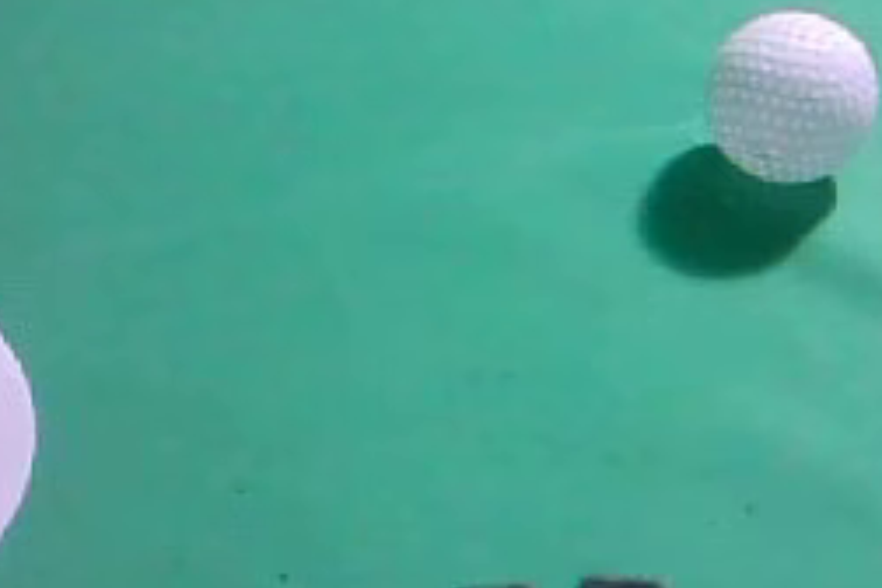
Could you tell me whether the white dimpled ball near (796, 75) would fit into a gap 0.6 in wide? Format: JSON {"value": false}
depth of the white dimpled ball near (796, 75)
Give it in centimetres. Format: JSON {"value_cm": 38.1}
